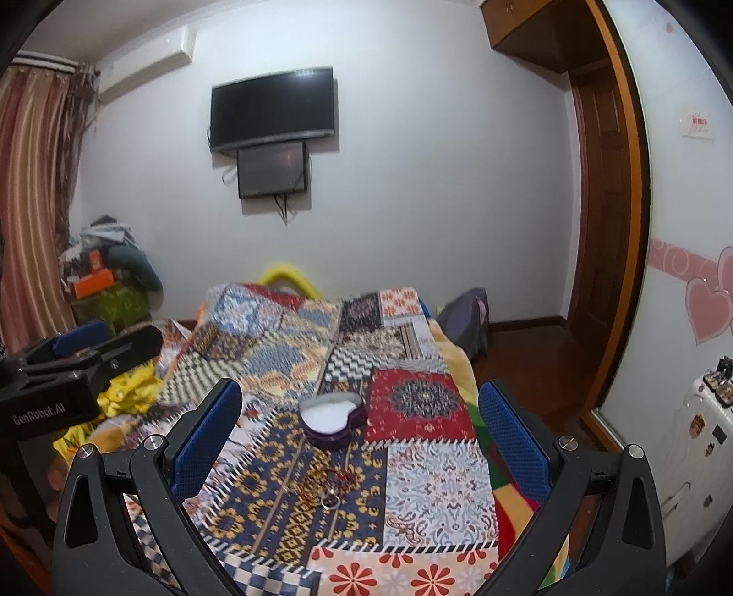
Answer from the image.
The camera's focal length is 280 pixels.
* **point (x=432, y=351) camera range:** 2.2 feet
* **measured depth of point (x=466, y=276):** 5.5 feet
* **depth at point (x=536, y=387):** 4.2 feet
